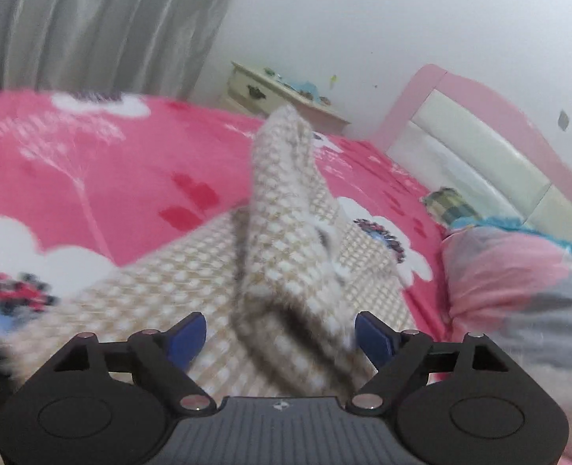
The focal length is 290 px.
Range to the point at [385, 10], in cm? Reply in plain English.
The point at [385, 10] is at a depth of 107.1 centimeters.

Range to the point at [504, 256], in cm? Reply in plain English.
The point at [504, 256] is at a depth of 31.0 centimeters.

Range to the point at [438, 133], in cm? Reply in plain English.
The point at [438, 133] is at a depth of 102.8 centimeters.

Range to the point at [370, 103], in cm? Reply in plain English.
The point at [370, 103] is at a depth of 127.8 centimeters.

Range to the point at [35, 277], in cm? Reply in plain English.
The point at [35, 277] is at a depth of 16.3 centimeters.

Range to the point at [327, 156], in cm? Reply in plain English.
The point at [327, 156] is at a depth of 76.8 centimeters.

